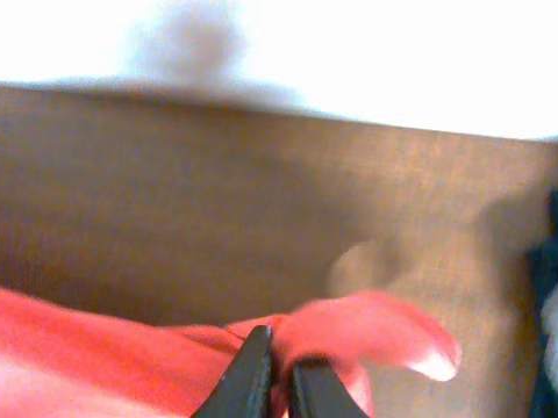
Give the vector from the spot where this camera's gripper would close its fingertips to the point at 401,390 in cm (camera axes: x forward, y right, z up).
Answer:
(11.6, 6.9, -6.8)

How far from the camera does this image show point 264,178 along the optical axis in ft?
0.86

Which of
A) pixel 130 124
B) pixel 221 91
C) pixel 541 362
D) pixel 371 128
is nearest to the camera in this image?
pixel 541 362

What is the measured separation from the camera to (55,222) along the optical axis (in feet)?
0.96

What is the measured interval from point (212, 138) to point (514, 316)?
0.738 ft

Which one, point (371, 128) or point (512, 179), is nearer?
point (512, 179)

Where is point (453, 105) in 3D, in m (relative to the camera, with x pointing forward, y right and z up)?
(0.229, 0.107, 0.063)

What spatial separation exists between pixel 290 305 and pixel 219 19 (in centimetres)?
17.0

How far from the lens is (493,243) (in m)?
0.22

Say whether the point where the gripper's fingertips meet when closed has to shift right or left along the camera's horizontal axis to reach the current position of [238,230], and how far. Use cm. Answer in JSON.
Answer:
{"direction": "left", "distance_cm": 2.7}

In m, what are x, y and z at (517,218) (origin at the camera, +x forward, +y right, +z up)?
(0.221, 0.141, -0.006)

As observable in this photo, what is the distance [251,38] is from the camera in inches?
8.23

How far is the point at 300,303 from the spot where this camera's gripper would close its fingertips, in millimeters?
144

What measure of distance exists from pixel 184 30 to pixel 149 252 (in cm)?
14.9

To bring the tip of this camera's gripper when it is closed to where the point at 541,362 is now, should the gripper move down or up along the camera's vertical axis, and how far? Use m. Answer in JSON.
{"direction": "down", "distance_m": 0.046}

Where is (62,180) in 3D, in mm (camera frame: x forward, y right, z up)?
(303, -175, 23)

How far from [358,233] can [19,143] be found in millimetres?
297

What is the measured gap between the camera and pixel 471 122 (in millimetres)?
240

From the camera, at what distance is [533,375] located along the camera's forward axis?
19.9cm

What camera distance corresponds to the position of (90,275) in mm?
275

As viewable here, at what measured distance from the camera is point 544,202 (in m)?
0.22

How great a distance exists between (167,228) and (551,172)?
250 mm

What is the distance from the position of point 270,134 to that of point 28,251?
0.687 feet

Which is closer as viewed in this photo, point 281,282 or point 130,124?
point 281,282

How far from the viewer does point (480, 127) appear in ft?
0.79

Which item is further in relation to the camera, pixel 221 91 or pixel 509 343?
pixel 221 91

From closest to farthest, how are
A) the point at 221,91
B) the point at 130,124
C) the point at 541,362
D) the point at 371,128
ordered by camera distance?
the point at 541,362, the point at 371,128, the point at 221,91, the point at 130,124
